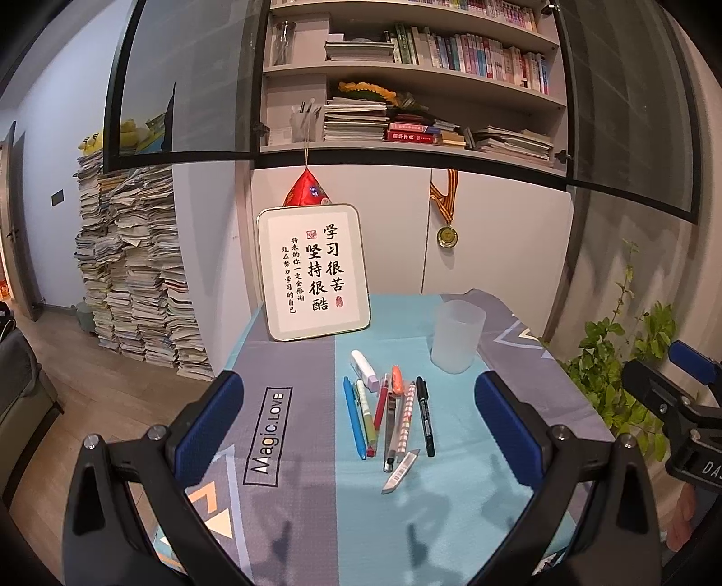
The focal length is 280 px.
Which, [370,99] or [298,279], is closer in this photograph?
[298,279]

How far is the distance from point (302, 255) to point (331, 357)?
185 millimetres

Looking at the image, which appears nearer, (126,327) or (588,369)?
(588,369)

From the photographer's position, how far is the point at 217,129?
0.517 metres

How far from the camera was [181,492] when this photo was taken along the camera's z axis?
4.4 cm

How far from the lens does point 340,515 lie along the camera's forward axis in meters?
0.205

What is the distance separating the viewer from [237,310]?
2.693ft

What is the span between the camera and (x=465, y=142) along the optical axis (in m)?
0.743

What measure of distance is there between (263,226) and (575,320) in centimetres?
108.2

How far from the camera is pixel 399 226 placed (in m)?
0.770

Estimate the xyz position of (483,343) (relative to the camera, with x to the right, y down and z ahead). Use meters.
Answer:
(0.226, 0.092, 0.476)

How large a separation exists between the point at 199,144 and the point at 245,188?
245 millimetres

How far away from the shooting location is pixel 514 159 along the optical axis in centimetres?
69.0

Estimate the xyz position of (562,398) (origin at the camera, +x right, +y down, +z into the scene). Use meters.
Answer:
(0.313, 0.164, 0.328)

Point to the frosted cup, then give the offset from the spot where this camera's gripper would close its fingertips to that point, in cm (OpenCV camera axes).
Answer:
[457, 336], offset (13.7, 2.6, 25.0)

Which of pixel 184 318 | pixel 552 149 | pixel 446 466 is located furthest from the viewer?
pixel 184 318

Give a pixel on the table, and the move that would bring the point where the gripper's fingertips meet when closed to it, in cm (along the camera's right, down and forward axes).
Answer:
(451,519), offset (8.8, 18.6, 6.4)

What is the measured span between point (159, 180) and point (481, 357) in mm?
1068

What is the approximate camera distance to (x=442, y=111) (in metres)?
0.831
